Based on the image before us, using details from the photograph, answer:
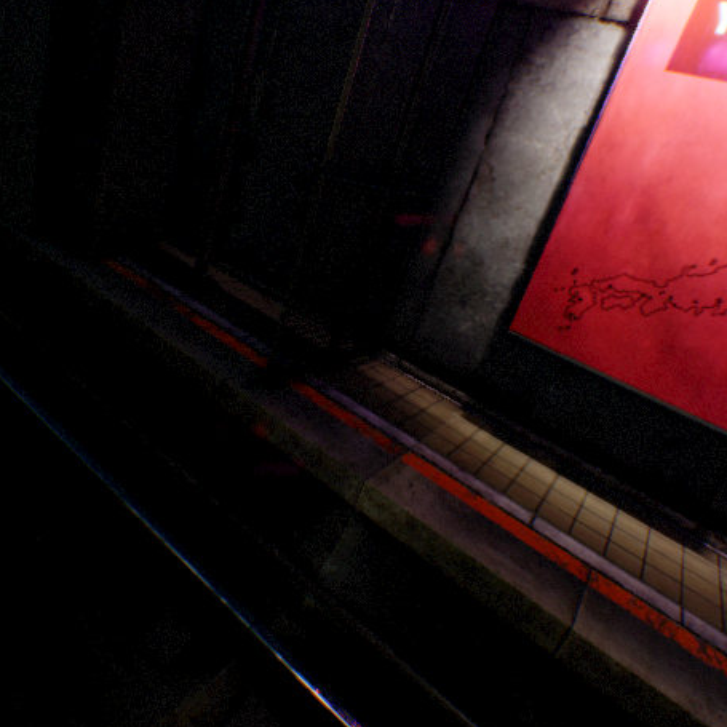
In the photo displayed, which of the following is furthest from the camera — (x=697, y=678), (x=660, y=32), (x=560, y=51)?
(x=560, y=51)

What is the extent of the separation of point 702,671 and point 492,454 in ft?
8.56

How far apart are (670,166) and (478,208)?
7.53ft

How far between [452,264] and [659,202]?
103 inches

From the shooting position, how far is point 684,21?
4.59 metres

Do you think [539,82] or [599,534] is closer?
[599,534]

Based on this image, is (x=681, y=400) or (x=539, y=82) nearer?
(x=681, y=400)

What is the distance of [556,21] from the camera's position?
224 inches

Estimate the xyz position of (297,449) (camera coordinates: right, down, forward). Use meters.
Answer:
(-0.68, 0.87, 5.34)

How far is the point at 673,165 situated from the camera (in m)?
4.87

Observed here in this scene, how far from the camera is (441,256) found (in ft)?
23.1

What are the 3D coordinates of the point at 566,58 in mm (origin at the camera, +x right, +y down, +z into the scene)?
(2363, -3562, 5727)

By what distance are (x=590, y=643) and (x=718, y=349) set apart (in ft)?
9.77

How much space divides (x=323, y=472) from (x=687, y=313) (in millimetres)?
3931

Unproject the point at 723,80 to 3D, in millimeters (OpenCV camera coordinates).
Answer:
(3291, -2599, 4540)

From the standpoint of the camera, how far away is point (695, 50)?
4591mm

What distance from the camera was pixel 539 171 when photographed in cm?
615

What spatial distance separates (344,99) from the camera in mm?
4528

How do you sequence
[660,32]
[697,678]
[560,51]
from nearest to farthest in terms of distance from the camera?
[697,678] < [660,32] < [560,51]

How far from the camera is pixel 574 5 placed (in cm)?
555

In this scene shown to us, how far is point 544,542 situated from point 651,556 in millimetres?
1241

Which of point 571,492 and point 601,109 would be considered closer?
point 601,109

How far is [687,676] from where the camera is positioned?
4050mm
